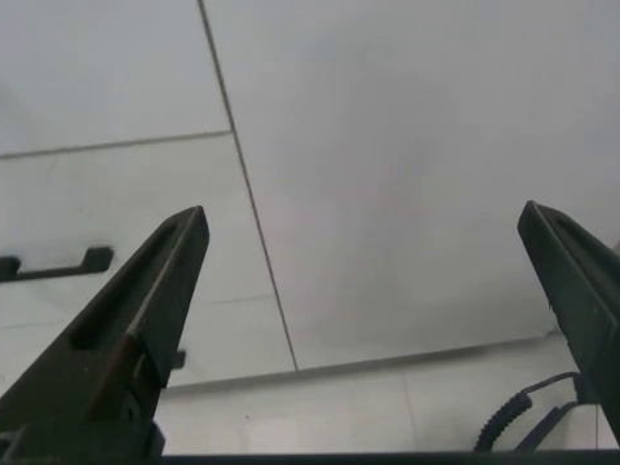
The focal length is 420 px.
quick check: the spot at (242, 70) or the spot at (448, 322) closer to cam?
spot at (242, 70)
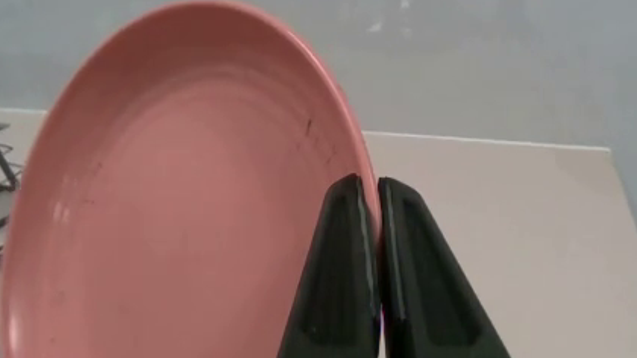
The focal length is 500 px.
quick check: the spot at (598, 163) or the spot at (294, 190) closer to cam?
spot at (294, 190)
